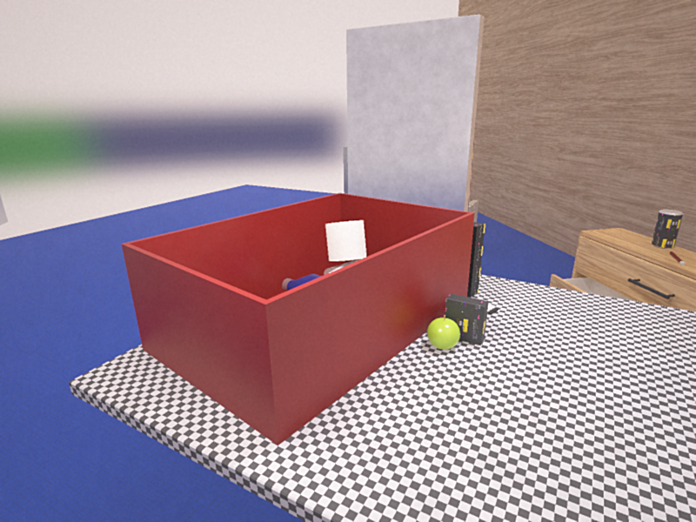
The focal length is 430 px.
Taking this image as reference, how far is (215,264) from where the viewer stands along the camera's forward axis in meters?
0.917

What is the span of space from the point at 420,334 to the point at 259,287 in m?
0.404

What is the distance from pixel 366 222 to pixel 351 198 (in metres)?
0.079

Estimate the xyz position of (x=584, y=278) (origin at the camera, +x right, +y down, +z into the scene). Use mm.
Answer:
(935, 71, 1682)

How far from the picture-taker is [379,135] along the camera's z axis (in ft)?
7.419

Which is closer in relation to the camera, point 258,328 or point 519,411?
point 258,328

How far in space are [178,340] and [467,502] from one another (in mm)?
501

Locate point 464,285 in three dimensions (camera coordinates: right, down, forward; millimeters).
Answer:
(272, 58, 996)

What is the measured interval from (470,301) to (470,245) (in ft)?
0.612

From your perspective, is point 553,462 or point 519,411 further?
point 519,411

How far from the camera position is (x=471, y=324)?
0.836m

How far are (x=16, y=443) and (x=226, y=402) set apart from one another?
1.545 metres

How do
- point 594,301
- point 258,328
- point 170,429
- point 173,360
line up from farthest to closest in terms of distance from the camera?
point 594,301
point 173,360
point 170,429
point 258,328

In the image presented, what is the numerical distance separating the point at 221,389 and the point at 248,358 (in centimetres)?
12.0

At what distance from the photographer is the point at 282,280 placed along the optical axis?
1.082 meters

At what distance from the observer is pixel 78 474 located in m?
1.500

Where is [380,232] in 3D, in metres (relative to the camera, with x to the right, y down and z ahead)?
(0.087, -0.075, 1.129)

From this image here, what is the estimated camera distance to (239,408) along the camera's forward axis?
64.1 centimetres

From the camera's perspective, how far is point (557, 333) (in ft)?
2.889

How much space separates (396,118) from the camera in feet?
7.182

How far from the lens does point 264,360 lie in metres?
0.558

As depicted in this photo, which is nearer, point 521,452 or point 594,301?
point 521,452

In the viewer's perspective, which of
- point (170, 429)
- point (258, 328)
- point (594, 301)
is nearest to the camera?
point (258, 328)
